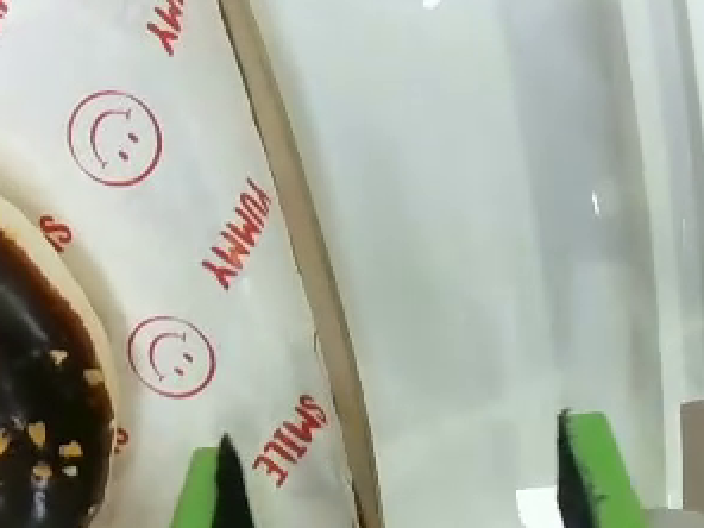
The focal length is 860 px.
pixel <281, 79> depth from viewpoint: 14.6 cm
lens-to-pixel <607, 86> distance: 14.9 cm
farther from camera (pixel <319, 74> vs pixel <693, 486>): pixel <693, 486>
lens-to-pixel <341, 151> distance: 15.1 cm
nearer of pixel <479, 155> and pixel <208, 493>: pixel <208, 493>
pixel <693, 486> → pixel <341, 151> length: 11.2 cm
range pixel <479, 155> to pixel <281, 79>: 3.7 cm
